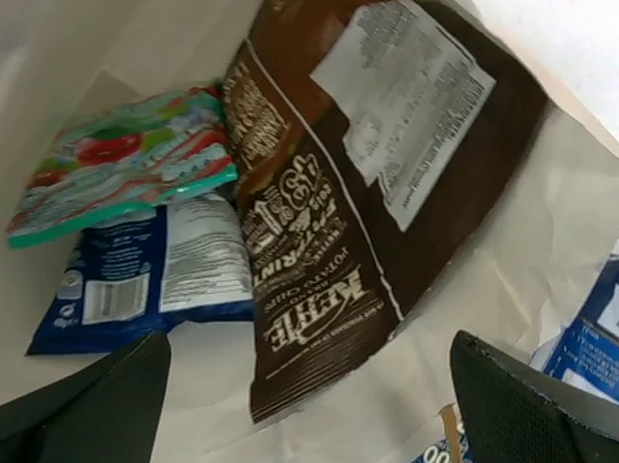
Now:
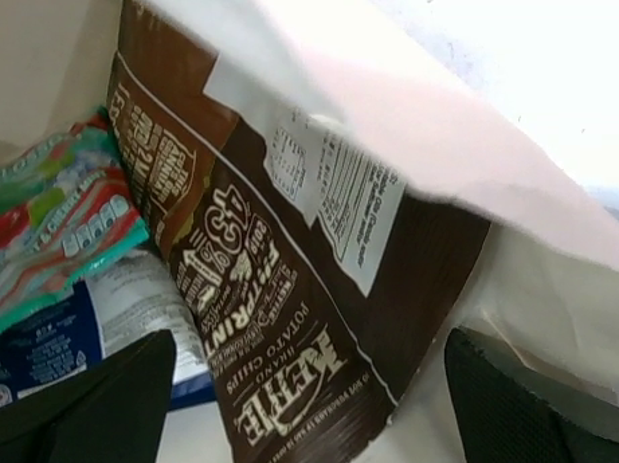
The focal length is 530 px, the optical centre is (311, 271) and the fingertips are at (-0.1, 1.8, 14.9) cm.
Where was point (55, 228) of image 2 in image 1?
[160, 157]
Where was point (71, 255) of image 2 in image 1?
[168, 180]
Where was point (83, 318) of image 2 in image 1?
[157, 237]
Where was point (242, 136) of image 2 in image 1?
[332, 117]
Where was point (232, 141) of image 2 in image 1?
[322, 120]
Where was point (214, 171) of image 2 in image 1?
[300, 141]
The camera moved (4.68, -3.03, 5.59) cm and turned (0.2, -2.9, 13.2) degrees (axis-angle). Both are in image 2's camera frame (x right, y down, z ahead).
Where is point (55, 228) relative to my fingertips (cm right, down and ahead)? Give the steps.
Match in image 1: (160, 157)
Lens distortion: small
With the camera's turn undone = (160, 157) rotated by (-0.2, 2.9, -13.2) degrees = (167, 194)
Shift in x = 167 - 55 = 112 px
Pixels from centre = 167 - 311 = -144 px
Depth = (focal length * move right - pixels from centre * move ahead) / shift = (530 * 4.68 - (-144) * 5.59) / 112 = (2480.4 - (-804.96)) / 112 = 3285.36 / 112 = 29.3 cm
Right of the camera = (x - centre x) * depth / focal length = (55 - 311) * 29.3 / 530 = -14.2 cm
Down from the camera = (y - centre y) * depth / focal length = (228 - 271) * 29.3 / 530 = -2.4 cm
Offset = (right, down, depth) - fingertips = (-14.2, -2.4, 29.3) - (-0.1, 1.8, 14.9) = (-14.1, -4.2, 14.4) cm
Between the fingers? no
